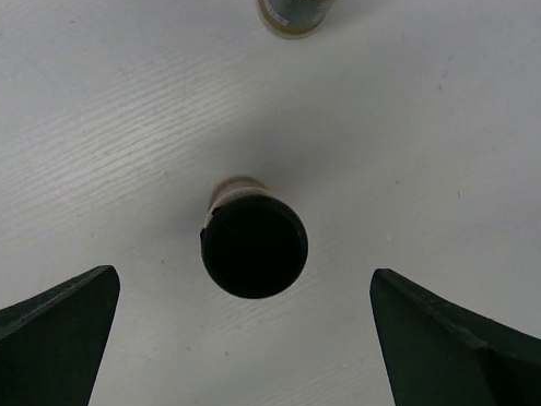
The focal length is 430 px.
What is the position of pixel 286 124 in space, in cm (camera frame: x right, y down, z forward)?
(1.0, -4.6, 25.6)

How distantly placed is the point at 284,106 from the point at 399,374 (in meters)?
0.174

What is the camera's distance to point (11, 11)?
22.6 cm

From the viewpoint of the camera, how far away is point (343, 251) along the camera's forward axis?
273 millimetres

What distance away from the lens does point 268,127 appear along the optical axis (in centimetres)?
25.4

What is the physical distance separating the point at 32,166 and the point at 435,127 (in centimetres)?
24.1

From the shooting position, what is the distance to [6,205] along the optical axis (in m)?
0.240

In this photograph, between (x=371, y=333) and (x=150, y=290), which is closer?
(x=150, y=290)

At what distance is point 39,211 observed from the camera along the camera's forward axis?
24.3 centimetres

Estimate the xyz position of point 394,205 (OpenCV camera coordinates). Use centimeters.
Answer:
(7.8, 0.2, 27.3)

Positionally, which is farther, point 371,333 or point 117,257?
point 371,333

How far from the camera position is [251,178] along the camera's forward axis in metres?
0.257

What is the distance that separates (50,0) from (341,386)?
11.54 inches

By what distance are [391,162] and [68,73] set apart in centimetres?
19.5

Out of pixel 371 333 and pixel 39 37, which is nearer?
pixel 39 37

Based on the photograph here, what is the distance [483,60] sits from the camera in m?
0.267

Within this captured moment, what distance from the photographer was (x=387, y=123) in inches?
10.41
